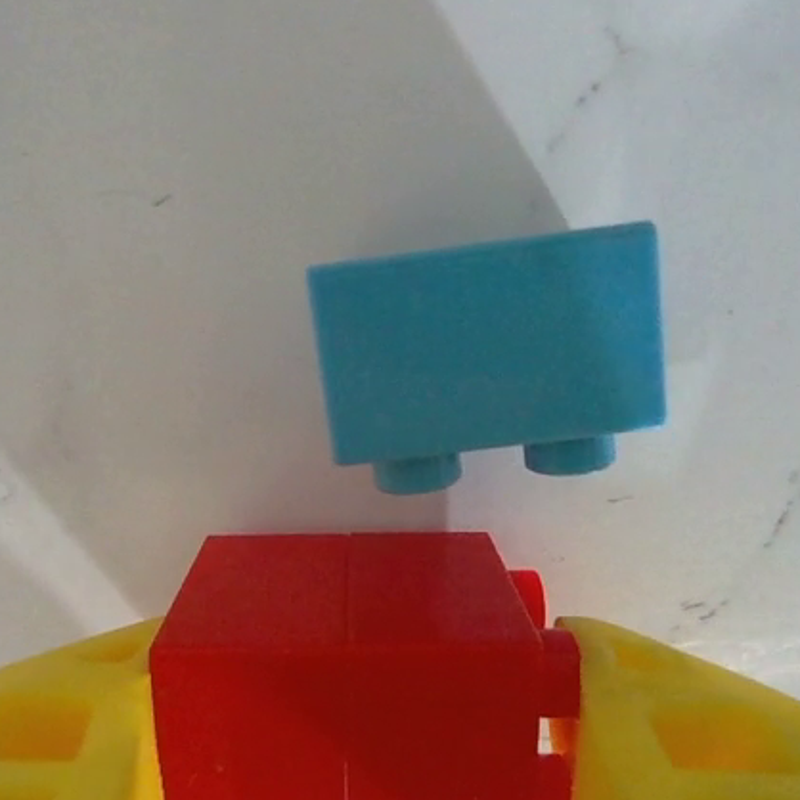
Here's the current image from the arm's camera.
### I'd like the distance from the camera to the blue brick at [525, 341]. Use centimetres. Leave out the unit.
6.8

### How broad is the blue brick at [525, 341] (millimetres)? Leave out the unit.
18

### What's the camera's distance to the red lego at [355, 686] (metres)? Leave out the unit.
0.076

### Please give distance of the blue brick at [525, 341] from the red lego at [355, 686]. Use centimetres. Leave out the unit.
3.8

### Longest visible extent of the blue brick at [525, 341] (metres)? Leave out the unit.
0.031

